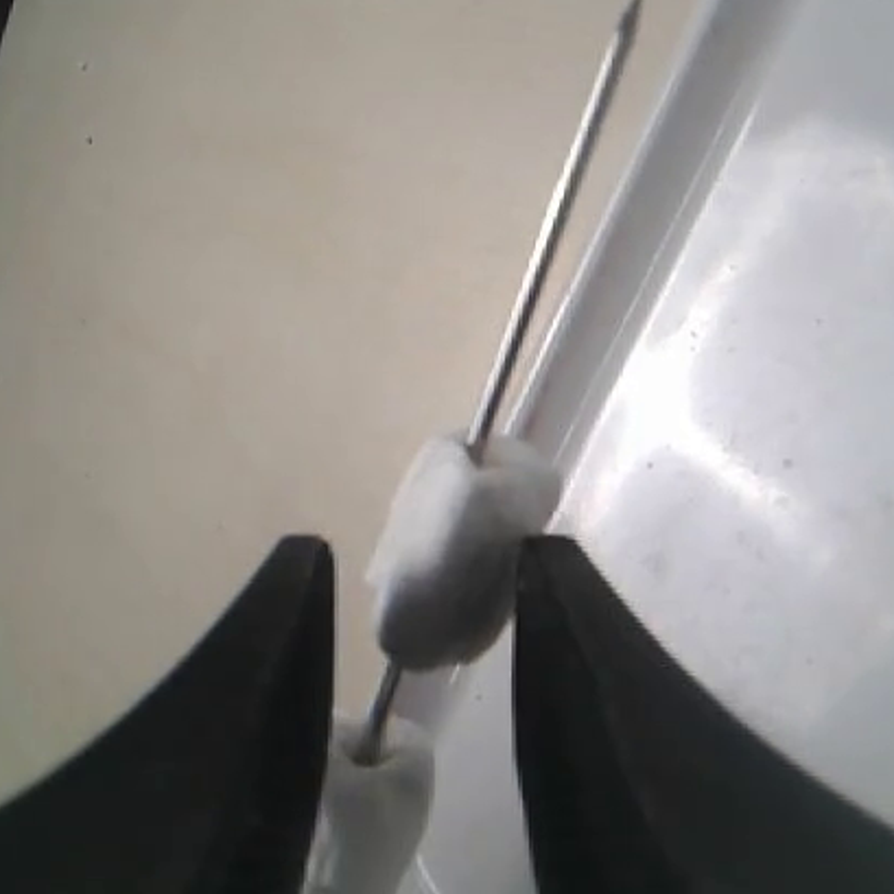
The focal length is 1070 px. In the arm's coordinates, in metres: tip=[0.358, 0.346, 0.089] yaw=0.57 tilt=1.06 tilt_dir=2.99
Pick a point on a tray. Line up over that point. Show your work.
Tray: pixel (831, 398)
Going straight down, the gripper lands at: (427, 611)
Gap right in the image ~ -0.011 m, ignoring height (the point only appears right of the landing spot because of the viewpoint)
Gap up in the image ~ 0.039 m
Image right, in the arm's axes = (cos(yaw), sin(yaw)) = (cos(0.57), sin(0.57)) = (0.842, 0.540)
Image up, in the arm's axes = (-sin(yaw), cos(yaw)) = (-0.540, 0.842)
Move = gap right * image right + gap up * image up = -0.011 * (0.842, 0.540) + 0.039 * (-0.540, 0.842) = (-0.030, 0.027) m
Target = tip + move = (0.358, 0.346) + (-0.030, 0.027) = (0.328, 0.373) m
Distance to move = sqrt((-0.030)**2 + 0.027**2) = 0.040 m
Lined up already (within 0.02 m)? 0.040 >= 0.02, so no
